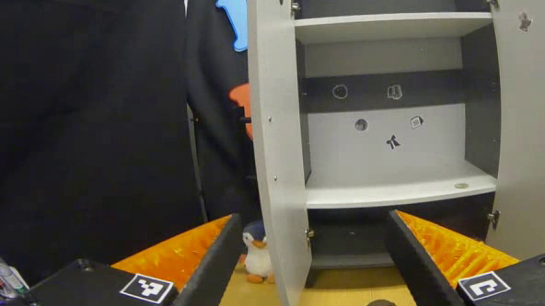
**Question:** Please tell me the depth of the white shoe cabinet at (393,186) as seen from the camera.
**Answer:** 76.1 cm from the camera.

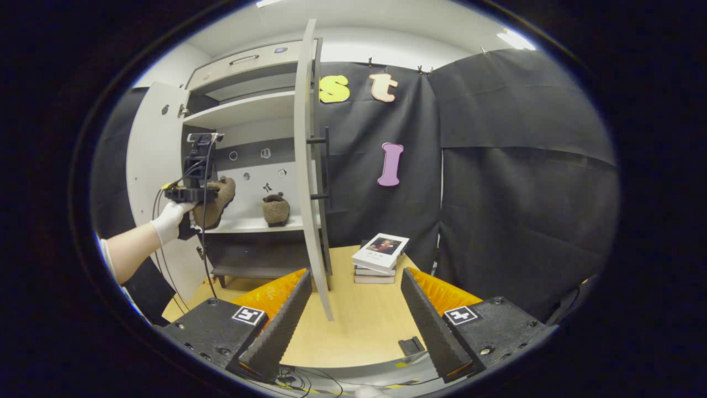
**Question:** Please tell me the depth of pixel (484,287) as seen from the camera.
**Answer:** 69.8 cm from the camera.

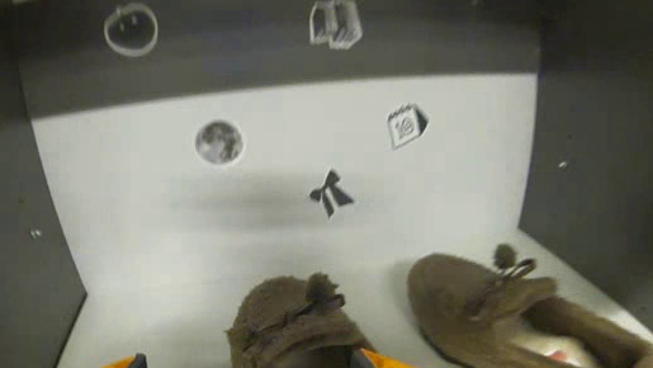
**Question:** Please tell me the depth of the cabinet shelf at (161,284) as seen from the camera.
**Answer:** 37.2 cm from the camera.

